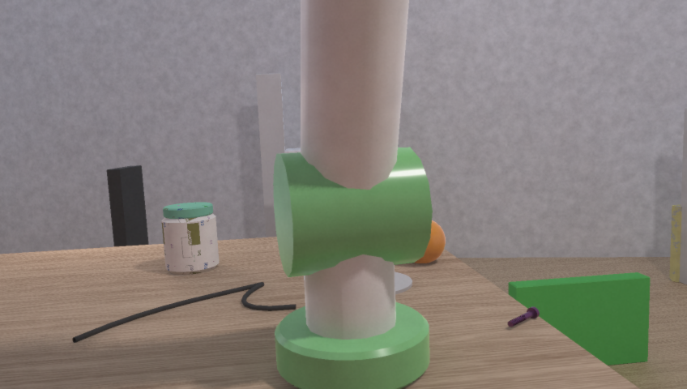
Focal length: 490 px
Seen from the camera, the jar at pixel [189, 238] lies at a depth of 71.0 cm.
The bolt at pixel [530, 314] lies at roughly 48.8 cm from the camera.
Along the camera's viewing axis, pixel [433, 347] is 44.0 cm out.
Pixel [279, 332] is at a depth of 39.9 cm.
